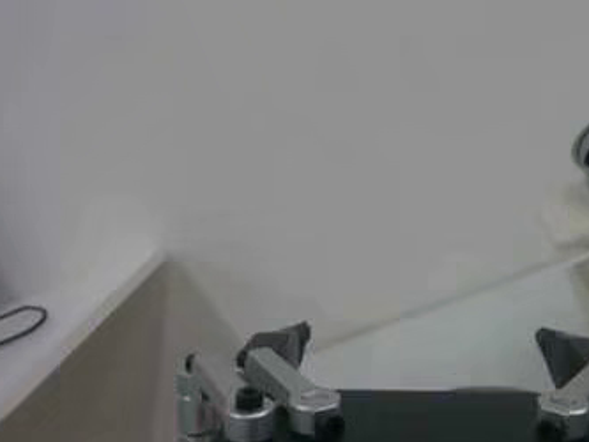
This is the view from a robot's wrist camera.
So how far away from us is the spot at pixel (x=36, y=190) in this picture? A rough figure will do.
80 centimeters
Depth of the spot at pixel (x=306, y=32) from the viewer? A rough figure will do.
68 centimeters
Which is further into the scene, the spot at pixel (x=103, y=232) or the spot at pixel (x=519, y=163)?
the spot at pixel (x=103, y=232)
